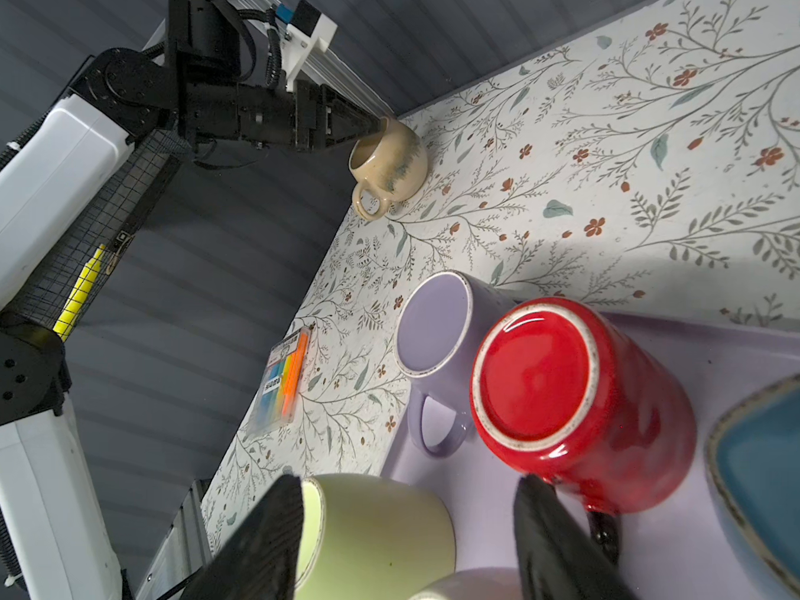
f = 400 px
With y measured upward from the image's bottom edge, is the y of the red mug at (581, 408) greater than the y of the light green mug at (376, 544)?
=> yes
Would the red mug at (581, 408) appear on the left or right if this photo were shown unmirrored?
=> right
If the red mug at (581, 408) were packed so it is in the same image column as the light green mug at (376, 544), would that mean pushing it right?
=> no
